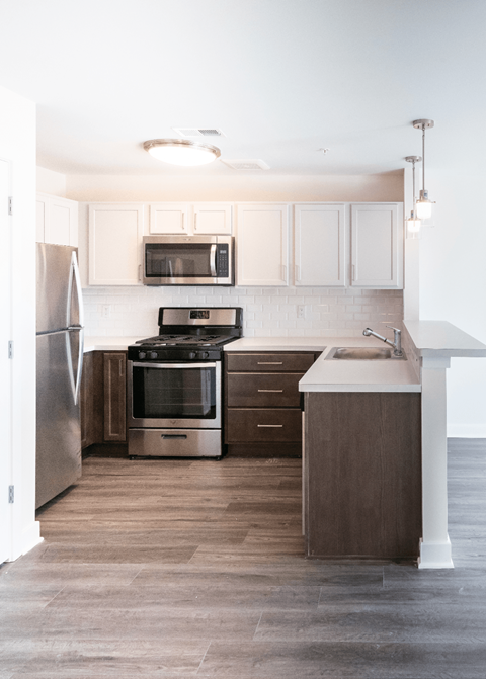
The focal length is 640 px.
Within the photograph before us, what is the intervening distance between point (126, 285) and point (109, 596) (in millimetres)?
3352

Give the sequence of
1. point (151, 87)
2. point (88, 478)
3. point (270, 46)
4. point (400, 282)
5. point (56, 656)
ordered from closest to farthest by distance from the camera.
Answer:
point (56, 656)
point (270, 46)
point (151, 87)
point (88, 478)
point (400, 282)

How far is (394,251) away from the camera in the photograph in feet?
17.7

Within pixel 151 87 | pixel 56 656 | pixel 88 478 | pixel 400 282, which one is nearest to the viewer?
pixel 56 656

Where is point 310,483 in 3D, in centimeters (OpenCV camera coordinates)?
(33, 69, 309)

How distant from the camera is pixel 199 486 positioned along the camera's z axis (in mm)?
4359

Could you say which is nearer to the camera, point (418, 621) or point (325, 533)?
point (418, 621)

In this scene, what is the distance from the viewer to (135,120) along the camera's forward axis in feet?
12.5

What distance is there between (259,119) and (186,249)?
1878mm

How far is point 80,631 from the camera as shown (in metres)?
2.40

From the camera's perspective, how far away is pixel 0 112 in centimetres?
309

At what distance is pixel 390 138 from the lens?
13.8 ft

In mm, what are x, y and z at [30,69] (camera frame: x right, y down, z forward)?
(-967, -1233, 2922)

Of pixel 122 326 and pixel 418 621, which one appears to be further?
pixel 122 326

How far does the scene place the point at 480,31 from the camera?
2.50m

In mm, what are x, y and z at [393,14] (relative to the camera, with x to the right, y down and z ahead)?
(551, -1192, 2350)

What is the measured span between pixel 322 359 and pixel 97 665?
240 centimetres

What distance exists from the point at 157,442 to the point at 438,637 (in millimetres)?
3121

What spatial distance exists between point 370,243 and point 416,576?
316 cm

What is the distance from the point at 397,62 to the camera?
2826 mm

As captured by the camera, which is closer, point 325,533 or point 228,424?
point 325,533

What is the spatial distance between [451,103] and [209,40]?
1499 millimetres

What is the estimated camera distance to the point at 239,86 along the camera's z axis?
10.4ft
